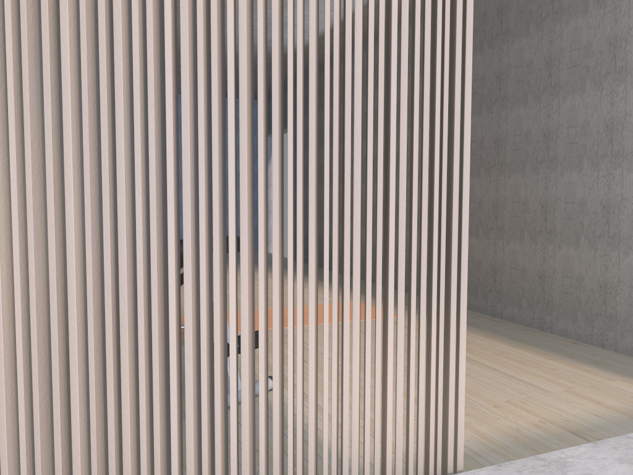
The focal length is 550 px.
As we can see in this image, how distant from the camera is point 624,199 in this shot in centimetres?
329

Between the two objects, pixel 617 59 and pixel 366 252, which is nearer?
pixel 366 252

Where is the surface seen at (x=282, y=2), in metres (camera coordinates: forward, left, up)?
(1.16, 0.07, 0.50)

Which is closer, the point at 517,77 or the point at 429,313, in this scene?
the point at 429,313

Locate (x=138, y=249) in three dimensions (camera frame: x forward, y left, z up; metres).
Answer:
(1.04, 0.34, -0.02)

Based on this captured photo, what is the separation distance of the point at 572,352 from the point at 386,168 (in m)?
2.66

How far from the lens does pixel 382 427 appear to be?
4.36ft

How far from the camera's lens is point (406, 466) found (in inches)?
53.3

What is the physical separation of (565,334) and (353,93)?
3.89 m

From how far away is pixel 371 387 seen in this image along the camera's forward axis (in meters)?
2.72

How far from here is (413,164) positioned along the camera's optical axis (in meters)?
1.26

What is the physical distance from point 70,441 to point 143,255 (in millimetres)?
381

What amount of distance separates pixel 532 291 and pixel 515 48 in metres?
1.80

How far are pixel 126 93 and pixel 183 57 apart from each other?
0.42ft

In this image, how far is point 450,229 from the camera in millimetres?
1329

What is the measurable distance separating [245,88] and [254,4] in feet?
14.8

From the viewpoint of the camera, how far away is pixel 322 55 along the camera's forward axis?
6.98 m

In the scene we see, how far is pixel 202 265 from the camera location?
1.08 meters

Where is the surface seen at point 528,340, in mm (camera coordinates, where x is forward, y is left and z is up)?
(3646, -1412, -684)

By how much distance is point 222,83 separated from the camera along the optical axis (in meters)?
1.11

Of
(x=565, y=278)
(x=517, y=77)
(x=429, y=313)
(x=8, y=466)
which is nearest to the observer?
(x=8, y=466)

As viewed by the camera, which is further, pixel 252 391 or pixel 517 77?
pixel 517 77

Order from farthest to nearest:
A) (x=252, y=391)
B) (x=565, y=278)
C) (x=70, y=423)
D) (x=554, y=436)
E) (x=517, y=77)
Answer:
(x=517, y=77) > (x=565, y=278) > (x=554, y=436) > (x=252, y=391) > (x=70, y=423)
